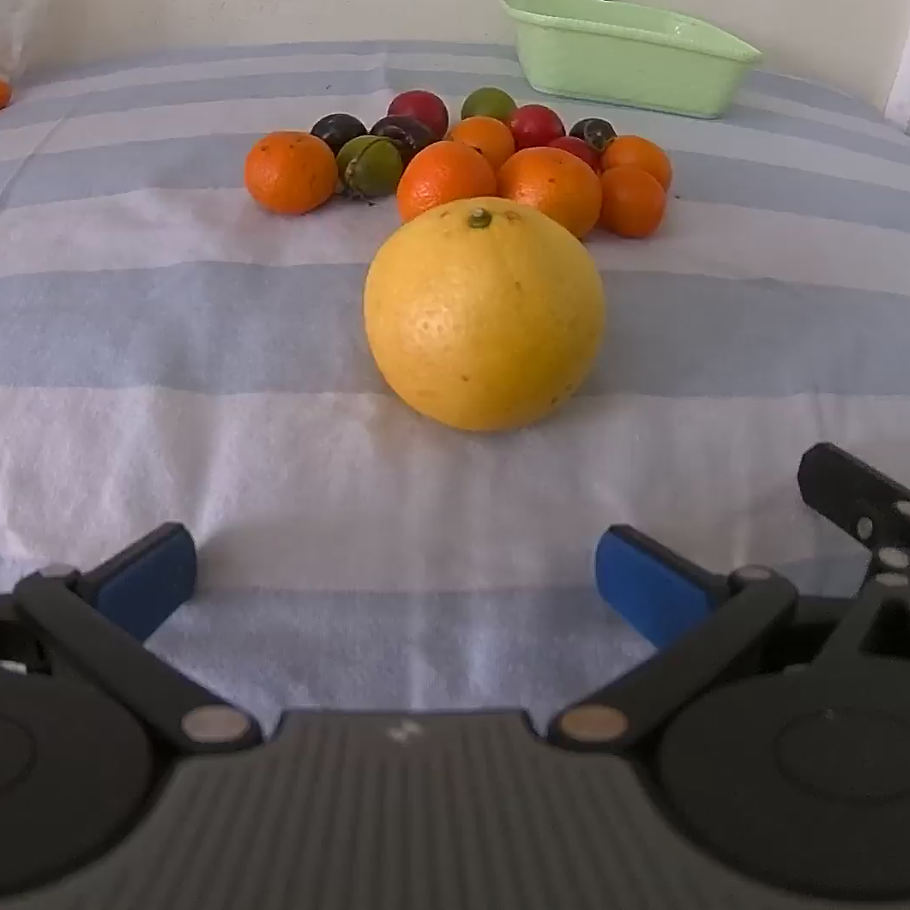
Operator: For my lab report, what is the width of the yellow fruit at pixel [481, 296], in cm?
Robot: About 6.0 cm.
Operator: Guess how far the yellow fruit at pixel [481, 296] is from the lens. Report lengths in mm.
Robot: It's 141 mm away.
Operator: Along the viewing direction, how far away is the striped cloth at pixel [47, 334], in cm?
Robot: Around 20.0 cm.
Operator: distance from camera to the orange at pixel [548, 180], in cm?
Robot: Roughly 21.2 cm from the viewpoint.
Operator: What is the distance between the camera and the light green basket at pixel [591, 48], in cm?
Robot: Its depth is about 33.4 cm.
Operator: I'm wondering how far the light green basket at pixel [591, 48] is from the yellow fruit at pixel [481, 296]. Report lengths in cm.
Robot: Just about 28.1 cm.
